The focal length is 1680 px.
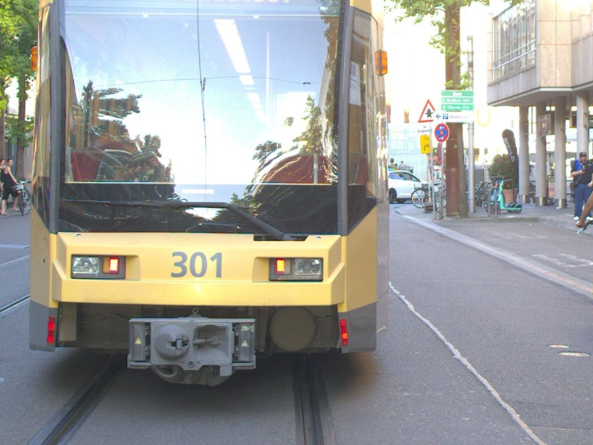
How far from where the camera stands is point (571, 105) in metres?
57.3

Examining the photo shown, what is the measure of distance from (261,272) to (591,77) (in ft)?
141

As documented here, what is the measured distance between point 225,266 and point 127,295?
60 centimetres

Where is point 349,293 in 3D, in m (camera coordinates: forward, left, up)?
(10.11, -0.32, -0.42)

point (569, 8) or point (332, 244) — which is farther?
point (569, 8)

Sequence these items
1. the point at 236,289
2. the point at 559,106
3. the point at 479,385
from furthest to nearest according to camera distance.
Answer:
the point at 559,106, the point at 479,385, the point at 236,289

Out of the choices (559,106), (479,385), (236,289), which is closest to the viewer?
(236,289)

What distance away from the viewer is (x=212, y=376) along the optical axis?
968 centimetres

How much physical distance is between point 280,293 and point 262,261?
0.72 ft

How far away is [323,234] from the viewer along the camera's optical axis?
10200 millimetres

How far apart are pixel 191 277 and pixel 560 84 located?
43929mm

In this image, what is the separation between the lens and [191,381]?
10.1m

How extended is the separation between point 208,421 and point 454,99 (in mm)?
40002

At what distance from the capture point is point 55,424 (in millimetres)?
10131

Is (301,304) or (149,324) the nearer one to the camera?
(301,304)

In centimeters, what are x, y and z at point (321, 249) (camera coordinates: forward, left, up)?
(1015, -15, -16)

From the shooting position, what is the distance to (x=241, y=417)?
10398 millimetres

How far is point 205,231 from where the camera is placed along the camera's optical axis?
10136 millimetres

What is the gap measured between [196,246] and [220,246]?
139 mm

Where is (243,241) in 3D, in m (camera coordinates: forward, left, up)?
(10.18, 0.32, -0.11)

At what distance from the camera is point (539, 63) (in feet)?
188

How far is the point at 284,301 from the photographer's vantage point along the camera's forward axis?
995 centimetres

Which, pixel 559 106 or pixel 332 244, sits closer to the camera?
pixel 332 244
